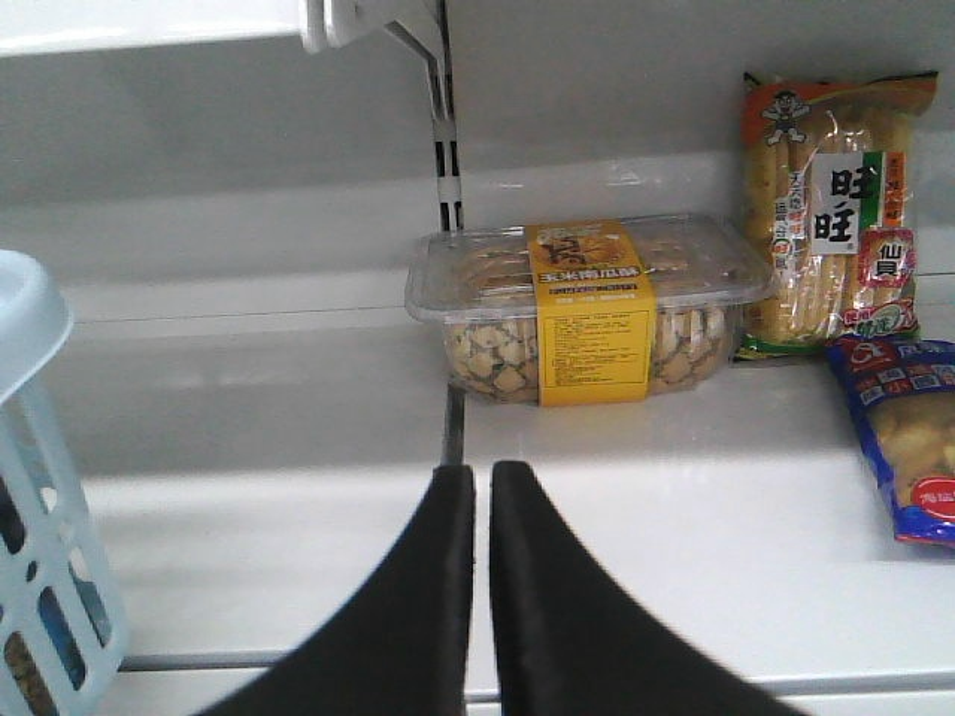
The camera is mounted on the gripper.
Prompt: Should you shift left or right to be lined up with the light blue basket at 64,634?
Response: left

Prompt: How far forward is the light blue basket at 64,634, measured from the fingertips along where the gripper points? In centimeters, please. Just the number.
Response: 11.7

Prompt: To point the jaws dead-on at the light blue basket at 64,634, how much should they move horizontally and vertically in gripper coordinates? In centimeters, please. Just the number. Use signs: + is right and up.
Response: [-15.3, -13.3]

